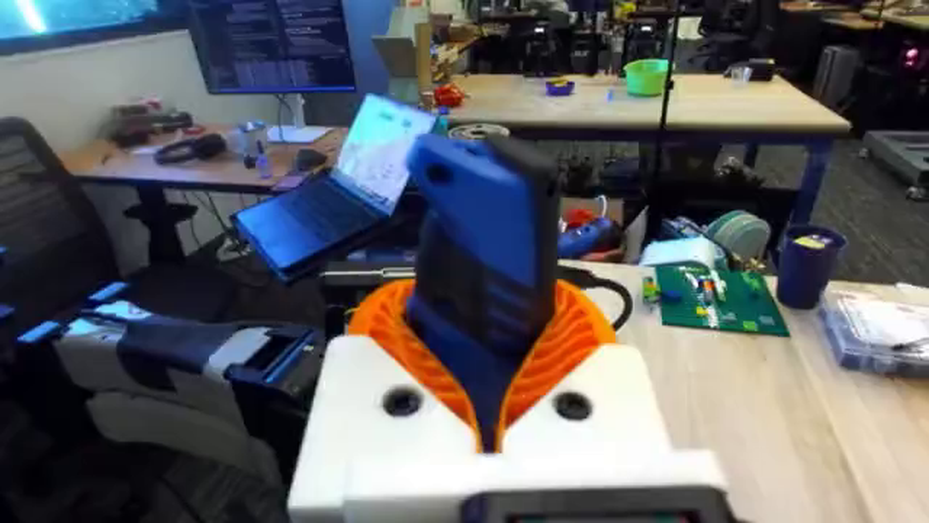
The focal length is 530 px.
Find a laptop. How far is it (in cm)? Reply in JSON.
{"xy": [301, 227], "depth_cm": 107.1}
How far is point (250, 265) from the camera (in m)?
2.809
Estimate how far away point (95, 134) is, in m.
2.169
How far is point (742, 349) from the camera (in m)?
0.691
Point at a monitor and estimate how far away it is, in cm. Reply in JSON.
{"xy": [269, 42], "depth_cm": 188.6}
